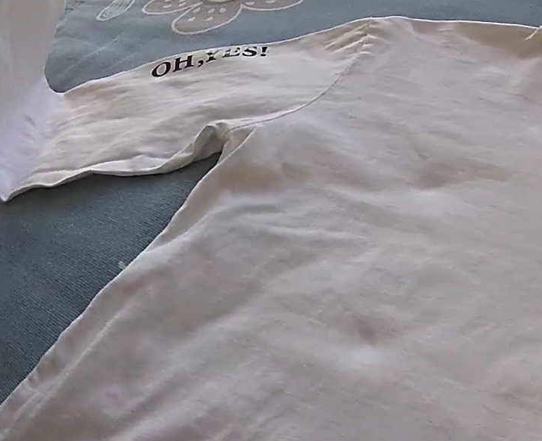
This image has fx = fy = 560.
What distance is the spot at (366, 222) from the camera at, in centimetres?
27.3cm.
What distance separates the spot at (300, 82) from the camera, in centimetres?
The spot at (300, 82) sits about 36.7cm away.
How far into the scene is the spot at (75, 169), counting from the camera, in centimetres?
The depth is 36.0cm.
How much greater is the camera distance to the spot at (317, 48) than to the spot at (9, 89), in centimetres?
Around 5.6cm, I think.
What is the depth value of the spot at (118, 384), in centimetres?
Maybe 23.6cm.
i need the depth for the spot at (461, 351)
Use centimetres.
Maybe 21.4cm.
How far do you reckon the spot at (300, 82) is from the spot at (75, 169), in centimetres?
About 15.7cm, straight-line.
